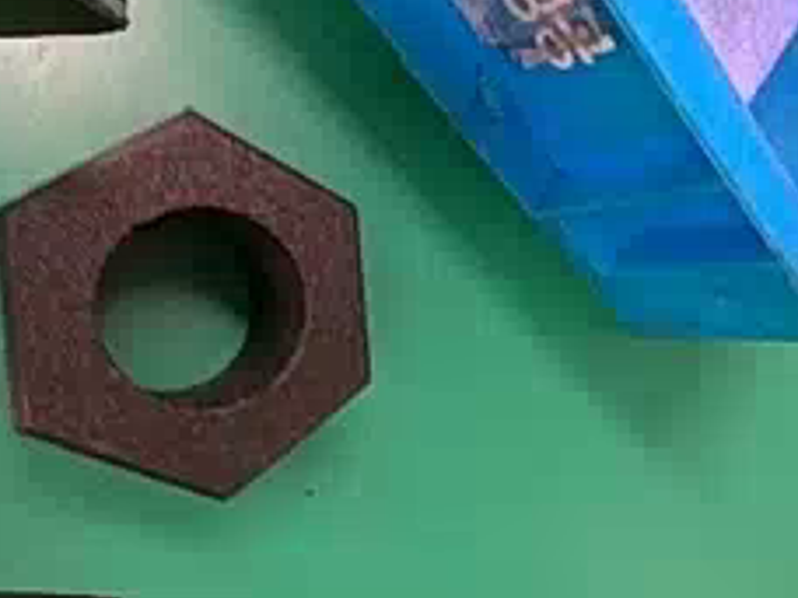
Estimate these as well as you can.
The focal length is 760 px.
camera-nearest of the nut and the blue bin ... the nut
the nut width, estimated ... 8.4cm
